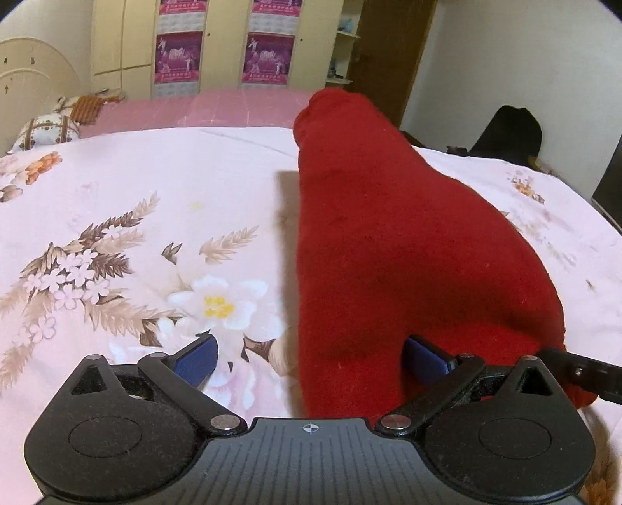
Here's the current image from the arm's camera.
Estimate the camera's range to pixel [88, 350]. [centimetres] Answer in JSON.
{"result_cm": 12.3}
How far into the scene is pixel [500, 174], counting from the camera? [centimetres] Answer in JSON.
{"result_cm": 46.7}
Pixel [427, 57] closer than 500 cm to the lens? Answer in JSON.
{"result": true}
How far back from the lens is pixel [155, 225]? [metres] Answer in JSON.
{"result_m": 0.209}
